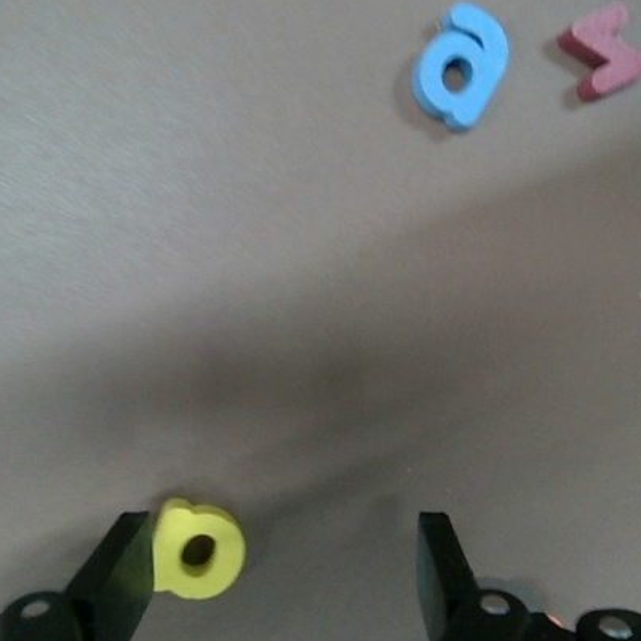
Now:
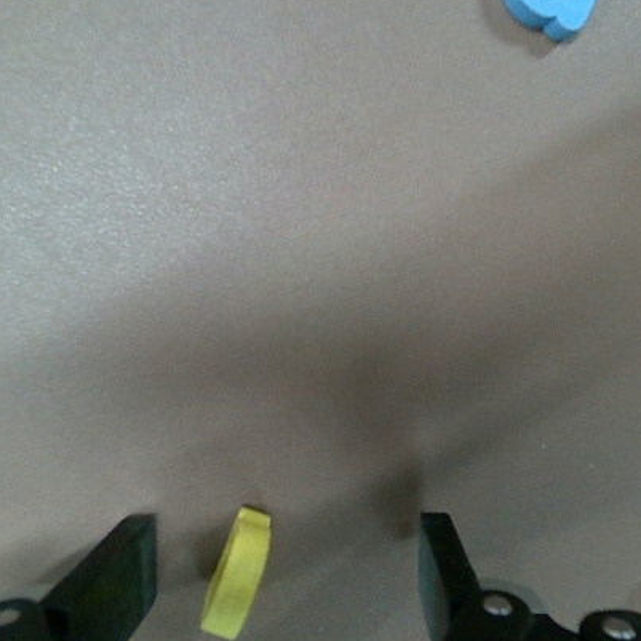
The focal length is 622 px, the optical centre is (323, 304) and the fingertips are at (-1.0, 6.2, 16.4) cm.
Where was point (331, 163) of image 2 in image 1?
[251, 210]
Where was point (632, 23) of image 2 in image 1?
[517, 124]
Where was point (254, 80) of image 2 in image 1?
[193, 132]
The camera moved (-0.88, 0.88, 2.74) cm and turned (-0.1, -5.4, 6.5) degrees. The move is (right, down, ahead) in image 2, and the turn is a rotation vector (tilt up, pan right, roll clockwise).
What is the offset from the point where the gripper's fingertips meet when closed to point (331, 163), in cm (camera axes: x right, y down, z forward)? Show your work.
In image 1: (251, 210)
Lens distortion: small
Without the rotation = (251, 210) rotated by (0.1, 5.4, -6.5) degrees = (300, 215)
Shift in y = 215 - 163 = 52 px
Pixels from centre = 215 - 304 = -89 px
Depth = (focal length × move down - pixels from centre × move ahead) / shift = (622 × 0.88 - (-89) × 2.74) / 52 = (547.36 - (-243.86)) / 52 = 791.22 / 52 = 15.2 cm
Right of the camera = (x - centre x) × depth / focal length = (331 - 323) × 15.2 / 622 = 0.2 cm
Down from the camera = (y - centre y) × depth / focal length = (163 - 304) × 15.2 / 622 = -3.4 cm
Offset = (right, down, depth) - fingertips = (0.2, -3.4, 15.2) - (-1.0, 6.2, 16.4) = (1.2, -9.6, -1.2) cm
Is that point where the fingertips would close? no
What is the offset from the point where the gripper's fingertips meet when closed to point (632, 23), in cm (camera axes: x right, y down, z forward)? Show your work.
In image 1: (517, 124)
Lens distortion: small
Without the rotation = (517, 124) rotated by (0.1, 5.4, -6.5) degrees = (561, 92)
Shift in x = 561 - 632 = -71 px
Pixels from centre = 561 - 323 = 238 px
Depth = (focal length × move right - pixels from centre × move ahead) / shift = (622 × (-0.88) - 238 × 2.74) / (-71) = (-547.36 - 652.12) / (-71) = -1199.48 / (-71) = 16.9 cm
Right of the camera = (x - centre x) × depth / focal length = (632 - 323) × 16.9 / 622 = 8.4 cm
Down from the camera = (y - centre y) × depth / focal length = (23 - 304) × 16.9 / 622 = -7.6 cm
Offset = (right, down, depth) - fingertips = (8.4, -7.6, 16.9) - (-1.0, 6.2, 16.4) = (9.4, -13.8, 0.5) cm
Is that point where the fingertips would close? no
